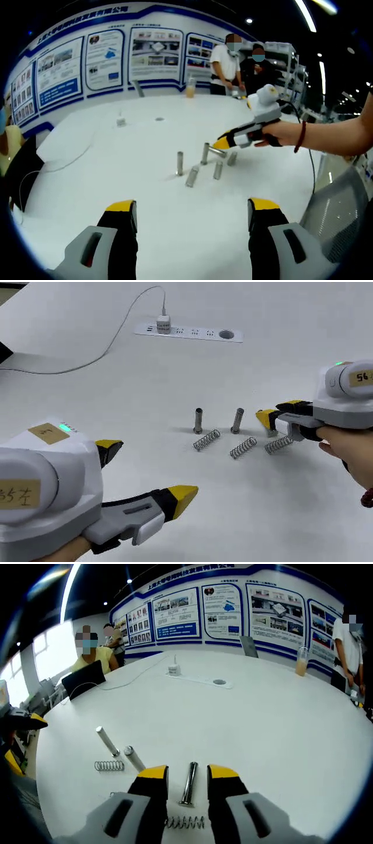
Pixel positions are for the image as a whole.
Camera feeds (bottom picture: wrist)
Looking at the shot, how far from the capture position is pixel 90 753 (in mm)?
165

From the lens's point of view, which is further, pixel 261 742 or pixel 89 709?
pixel 89 709

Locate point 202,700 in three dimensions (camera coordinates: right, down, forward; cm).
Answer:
(3.5, -1.8, 29.0)

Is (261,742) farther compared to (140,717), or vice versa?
(140,717)

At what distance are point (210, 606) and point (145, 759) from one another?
2.287m

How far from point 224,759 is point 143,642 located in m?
3.455

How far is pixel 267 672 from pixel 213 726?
450mm

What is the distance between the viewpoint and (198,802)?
110mm

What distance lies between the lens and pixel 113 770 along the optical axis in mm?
144

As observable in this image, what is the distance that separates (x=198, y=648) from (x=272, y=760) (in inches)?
92.76

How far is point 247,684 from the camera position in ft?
1.184

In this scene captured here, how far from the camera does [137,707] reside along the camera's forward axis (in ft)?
0.929

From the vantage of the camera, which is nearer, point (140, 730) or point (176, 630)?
point (140, 730)

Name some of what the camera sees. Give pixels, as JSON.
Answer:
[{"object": "cup", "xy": [301, 660]}]

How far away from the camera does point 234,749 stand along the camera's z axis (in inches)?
6.72

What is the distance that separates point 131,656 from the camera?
3.415m

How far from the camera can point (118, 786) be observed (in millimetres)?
123

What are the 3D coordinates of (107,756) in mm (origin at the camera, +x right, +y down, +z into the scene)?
(-138, 83, 164)
